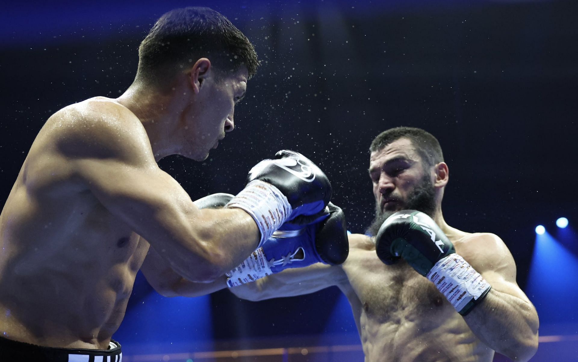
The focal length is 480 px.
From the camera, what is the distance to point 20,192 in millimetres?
1309

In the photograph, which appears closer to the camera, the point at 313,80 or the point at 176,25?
the point at 176,25

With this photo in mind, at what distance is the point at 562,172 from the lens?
6.41 metres

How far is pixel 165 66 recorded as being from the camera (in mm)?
1561

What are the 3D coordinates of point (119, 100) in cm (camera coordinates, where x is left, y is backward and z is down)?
(53, -150, -25)

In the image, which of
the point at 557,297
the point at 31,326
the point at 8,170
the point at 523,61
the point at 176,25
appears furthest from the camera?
the point at 557,297

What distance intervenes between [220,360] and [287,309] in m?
1.85

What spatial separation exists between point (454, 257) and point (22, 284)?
181 centimetres

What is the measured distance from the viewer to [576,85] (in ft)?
18.5

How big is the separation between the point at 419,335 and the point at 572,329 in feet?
17.7

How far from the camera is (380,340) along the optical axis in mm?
2488

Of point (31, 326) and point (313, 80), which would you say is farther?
point (313, 80)

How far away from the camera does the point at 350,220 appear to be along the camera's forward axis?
6504 mm

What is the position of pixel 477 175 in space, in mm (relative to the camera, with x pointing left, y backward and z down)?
(-2474, -6332, -69)

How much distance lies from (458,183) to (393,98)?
5.33ft

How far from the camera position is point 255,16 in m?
3.94

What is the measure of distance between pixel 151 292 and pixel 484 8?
5.31 m

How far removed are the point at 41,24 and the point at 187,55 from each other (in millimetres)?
2554

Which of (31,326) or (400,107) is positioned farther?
(400,107)

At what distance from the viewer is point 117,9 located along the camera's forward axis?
333 centimetres

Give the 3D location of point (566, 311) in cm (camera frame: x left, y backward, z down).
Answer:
(-378, -657, 178)

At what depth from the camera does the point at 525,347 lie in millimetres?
2244

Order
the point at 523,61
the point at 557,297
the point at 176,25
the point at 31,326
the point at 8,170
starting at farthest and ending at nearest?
1. the point at 557,297
2. the point at 523,61
3. the point at 8,170
4. the point at 176,25
5. the point at 31,326
